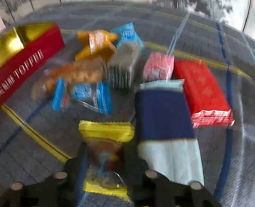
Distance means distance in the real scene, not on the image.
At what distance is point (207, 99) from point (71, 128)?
0.150m

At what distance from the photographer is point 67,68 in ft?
0.569

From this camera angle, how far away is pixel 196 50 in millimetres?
240

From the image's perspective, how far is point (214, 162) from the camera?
11.7 cm

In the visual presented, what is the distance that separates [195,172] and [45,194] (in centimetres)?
10.5

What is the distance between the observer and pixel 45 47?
20.7 cm

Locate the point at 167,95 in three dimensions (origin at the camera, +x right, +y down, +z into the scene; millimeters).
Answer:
(42, -9, 148)

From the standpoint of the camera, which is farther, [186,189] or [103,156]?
[103,156]

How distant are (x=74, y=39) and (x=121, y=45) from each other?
14.8cm

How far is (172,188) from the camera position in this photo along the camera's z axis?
2.49 inches

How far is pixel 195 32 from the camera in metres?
0.295

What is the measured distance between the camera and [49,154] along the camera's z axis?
121 mm

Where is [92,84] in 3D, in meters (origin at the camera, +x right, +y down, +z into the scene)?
(-0.039, -0.021, 0.163)

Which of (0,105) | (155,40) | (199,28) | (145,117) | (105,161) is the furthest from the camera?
(199,28)

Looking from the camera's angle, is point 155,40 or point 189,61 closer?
point 189,61

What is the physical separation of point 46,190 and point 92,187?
0.051 metres

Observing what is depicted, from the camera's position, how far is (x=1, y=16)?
4.377 ft
